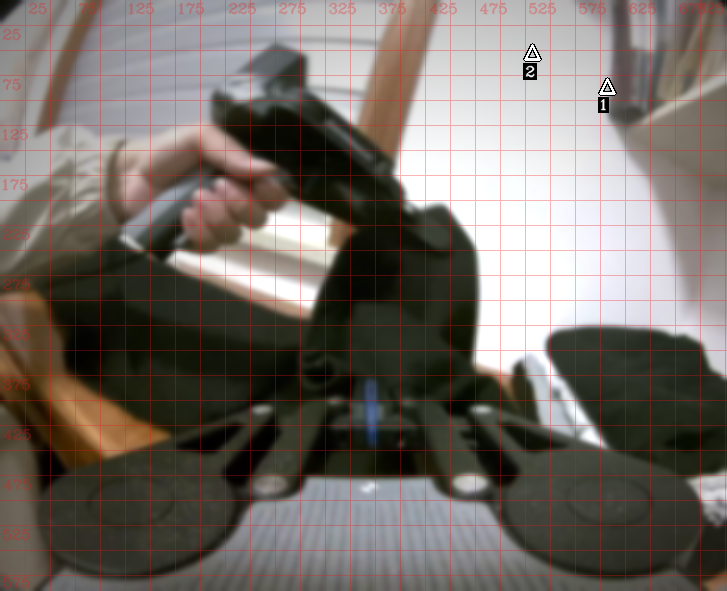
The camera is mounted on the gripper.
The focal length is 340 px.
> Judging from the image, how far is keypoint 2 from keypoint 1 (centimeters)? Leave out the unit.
14.4
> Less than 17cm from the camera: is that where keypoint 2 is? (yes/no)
no
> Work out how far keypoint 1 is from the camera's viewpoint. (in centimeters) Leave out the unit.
38.6
